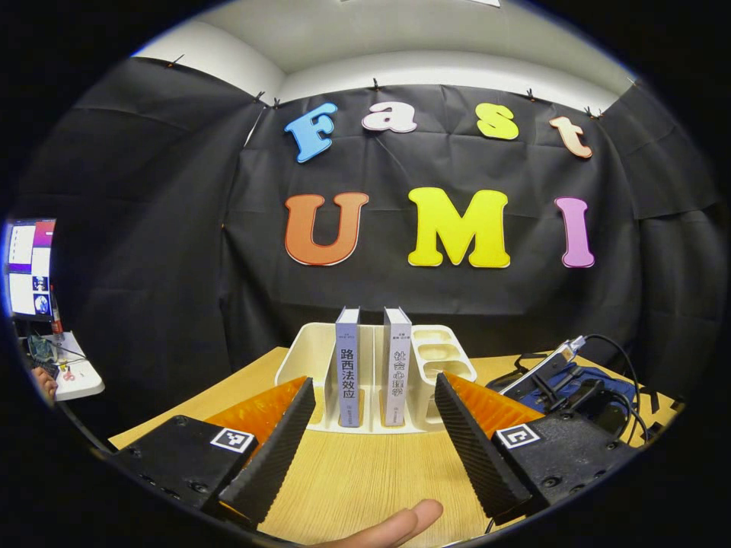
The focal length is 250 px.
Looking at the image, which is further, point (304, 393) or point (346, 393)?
point (346, 393)

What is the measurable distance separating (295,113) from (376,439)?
1335 millimetres

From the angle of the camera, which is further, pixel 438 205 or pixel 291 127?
pixel 291 127

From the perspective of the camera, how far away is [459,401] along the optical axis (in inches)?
3.98

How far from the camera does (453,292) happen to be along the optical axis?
0.700m

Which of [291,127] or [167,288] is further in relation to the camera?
[291,127]

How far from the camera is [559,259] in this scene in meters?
0.620

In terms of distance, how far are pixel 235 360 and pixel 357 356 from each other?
0.723 metres

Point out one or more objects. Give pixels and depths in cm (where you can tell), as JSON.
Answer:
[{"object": "white bookshelf", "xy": [313, 358], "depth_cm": 51.4}, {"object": "lit monitor", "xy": [29, 266]}, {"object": "white shelf", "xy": [78, 377]}, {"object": "blue schoolbag", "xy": [620, 387]}]

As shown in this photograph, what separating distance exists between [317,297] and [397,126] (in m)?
0.799

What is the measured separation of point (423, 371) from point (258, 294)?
0.658 meters

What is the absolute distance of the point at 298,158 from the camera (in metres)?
0.831

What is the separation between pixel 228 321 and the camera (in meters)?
0.783

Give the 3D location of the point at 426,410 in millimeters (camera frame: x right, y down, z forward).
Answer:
(101, 260, 334)

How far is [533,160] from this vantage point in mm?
649

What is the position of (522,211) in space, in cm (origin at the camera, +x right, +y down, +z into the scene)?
(52.8, -24.4, 66.2)

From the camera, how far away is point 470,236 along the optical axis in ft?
2.292

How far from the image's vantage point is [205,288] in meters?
0.713
